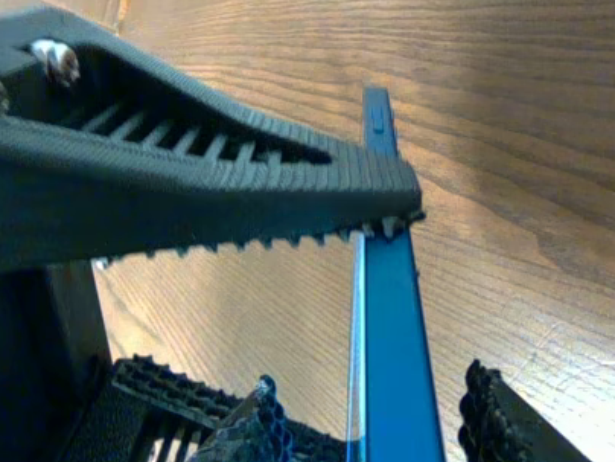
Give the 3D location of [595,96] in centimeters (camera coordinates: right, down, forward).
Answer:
(11.4, -5.3, 18.5)

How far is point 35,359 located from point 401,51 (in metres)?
0.237

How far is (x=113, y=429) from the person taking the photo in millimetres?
132

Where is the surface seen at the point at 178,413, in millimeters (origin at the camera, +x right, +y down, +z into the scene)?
(-34, 49, 136)

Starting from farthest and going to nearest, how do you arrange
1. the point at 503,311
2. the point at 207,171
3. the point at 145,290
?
the point at 145,290 → the point at 503,311 → the point at 207,171

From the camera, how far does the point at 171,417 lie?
0.450 feet

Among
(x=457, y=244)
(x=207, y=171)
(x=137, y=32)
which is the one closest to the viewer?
(x=207, y=171)

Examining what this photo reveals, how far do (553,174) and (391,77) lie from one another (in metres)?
0.121

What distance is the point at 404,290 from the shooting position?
0.064 m

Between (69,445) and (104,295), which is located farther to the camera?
(104,295)

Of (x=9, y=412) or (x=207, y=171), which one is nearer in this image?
(x=207, y=171)

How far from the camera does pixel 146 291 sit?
1.711 ft

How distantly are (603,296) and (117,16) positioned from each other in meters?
0.788

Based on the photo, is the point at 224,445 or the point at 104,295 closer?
the point at 224,445

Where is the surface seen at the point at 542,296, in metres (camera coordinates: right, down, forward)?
(0.095, 0.026, 0.189)

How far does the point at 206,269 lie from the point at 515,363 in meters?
0.287

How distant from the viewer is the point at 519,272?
19.9 centimetres

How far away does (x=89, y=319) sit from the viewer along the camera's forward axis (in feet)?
0.446

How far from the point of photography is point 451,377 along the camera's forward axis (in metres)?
0.217

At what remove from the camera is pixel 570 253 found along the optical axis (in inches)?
7.21

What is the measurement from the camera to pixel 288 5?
38.9 centimetres

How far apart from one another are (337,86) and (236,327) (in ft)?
0.611

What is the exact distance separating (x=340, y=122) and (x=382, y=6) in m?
0.073
